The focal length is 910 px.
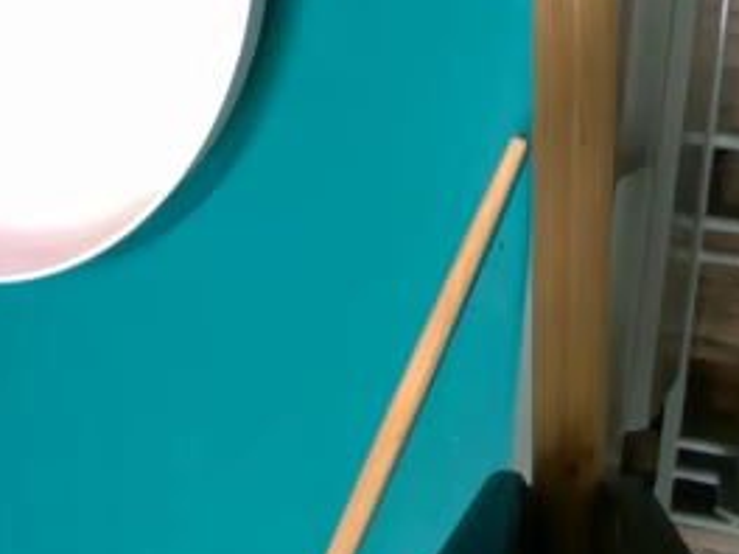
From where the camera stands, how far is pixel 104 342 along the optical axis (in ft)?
0.967

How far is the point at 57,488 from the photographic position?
31.4 cm

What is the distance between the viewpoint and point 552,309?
0.282 feet

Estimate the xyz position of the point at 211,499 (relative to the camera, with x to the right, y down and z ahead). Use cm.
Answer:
(-4.4, 6.5, 28.8)

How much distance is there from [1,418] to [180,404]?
68 mm

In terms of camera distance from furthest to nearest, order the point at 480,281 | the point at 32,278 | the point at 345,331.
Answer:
the point at 32,278 → the point at 345,331 → the point at 480,281

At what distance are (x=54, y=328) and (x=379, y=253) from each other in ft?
0.370

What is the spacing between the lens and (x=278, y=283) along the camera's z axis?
0.264 metres

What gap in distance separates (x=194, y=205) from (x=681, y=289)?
0.142 metres

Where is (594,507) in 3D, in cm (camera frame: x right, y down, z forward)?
(2.2, 2.3, 8.8)

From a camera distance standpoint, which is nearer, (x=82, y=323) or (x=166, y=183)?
(x=166, y=183)

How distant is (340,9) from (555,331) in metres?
0.173

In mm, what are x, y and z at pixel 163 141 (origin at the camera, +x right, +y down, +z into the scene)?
(-55, -38, 268)

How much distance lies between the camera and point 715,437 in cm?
20.6

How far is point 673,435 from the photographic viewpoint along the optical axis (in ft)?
0.672

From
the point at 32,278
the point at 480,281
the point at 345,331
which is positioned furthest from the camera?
the point at 32,278

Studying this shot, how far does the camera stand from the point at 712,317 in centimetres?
21.1

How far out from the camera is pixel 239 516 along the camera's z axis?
0.934 ft

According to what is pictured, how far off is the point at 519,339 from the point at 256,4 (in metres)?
0.109

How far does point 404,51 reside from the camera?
0.234 metres

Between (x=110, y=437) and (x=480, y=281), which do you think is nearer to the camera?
(x=480, y=281)
